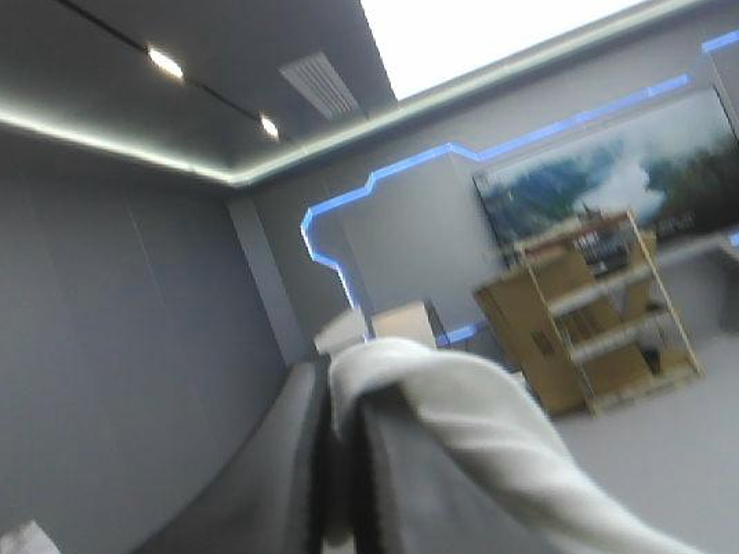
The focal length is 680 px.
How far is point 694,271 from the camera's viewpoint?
5.114 m

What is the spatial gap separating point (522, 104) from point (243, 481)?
6231 millimetres

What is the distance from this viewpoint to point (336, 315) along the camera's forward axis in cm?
590.3

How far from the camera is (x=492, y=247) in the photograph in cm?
576.6

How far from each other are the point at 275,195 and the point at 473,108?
1.962 meters

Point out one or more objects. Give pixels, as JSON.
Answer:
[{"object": "T-shirt", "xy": [482, 415]}]

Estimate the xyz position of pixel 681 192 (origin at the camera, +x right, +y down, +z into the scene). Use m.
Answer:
(2.406, -0.660, 5.408)

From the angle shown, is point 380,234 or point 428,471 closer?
point 428,471

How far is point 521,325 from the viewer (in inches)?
186.48

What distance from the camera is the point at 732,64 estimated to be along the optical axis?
18.094 ft

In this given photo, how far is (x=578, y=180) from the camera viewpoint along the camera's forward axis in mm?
5678

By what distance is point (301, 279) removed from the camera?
603.5 centimetres

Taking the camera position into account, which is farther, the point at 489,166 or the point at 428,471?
the point at 489,166

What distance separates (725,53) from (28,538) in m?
5.795

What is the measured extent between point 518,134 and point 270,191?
2.291 meters

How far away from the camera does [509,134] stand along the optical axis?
5942mm

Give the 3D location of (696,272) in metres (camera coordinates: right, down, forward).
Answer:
(2.360, -0.039, 5.108)
